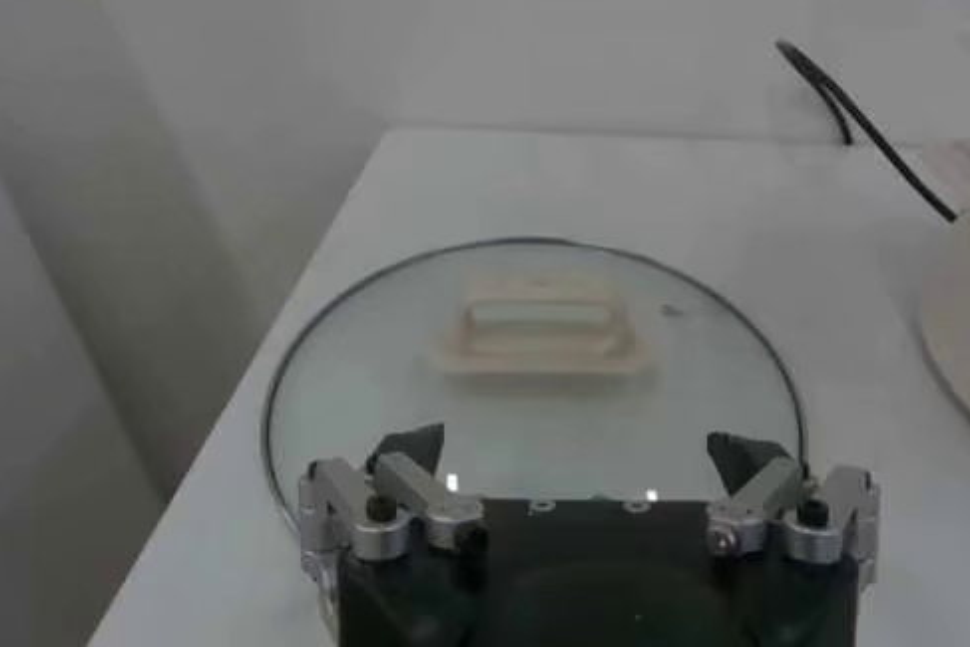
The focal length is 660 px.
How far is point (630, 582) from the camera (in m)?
0.131
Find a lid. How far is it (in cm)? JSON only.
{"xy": [550, 434], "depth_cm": 32.9}
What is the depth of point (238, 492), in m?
0.295
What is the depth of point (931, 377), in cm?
38.4
